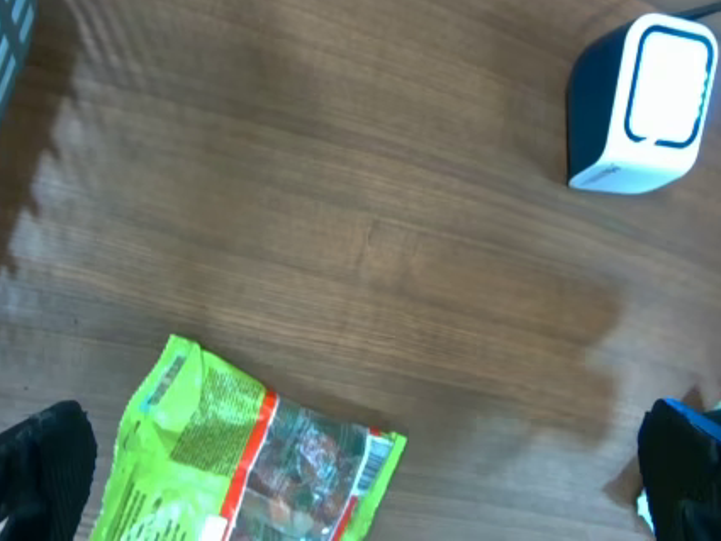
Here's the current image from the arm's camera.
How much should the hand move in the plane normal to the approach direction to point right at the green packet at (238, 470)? 7.6 cm to the left, 18.9 cm down.
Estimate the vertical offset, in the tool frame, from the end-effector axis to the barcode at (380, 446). 20.8 cm down.
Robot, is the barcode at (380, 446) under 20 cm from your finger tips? No.
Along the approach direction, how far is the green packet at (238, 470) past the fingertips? ~15.5 cm.
